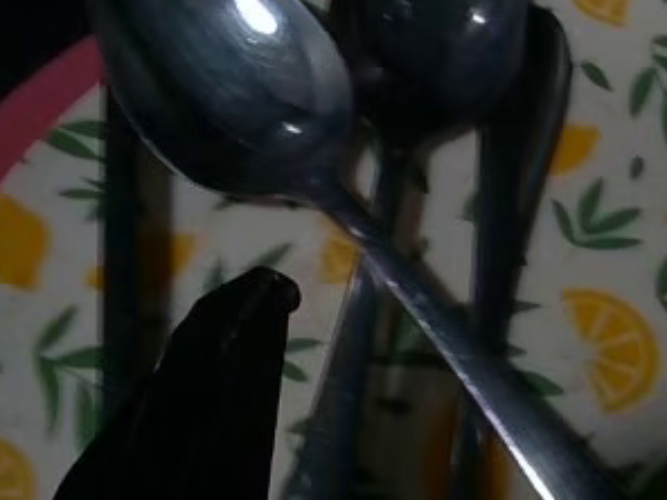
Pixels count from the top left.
Report the depth value at the spot at (647, 255). Answer in mm.
166 mm

Report the depth value at the spot at (643, 494). Answer in mm.
145 mm

Report the depth value at the spot at (235, 289). Answer in mm.
103 mm

Report the depth value at the spot at (190, 298). Answer in mm.
167 mm

Report the depth value at the spot at (350, 359). Answer in mm.
154 mm

Report the depth value at the spot at (575, 194). Answer in mm.
175 mm

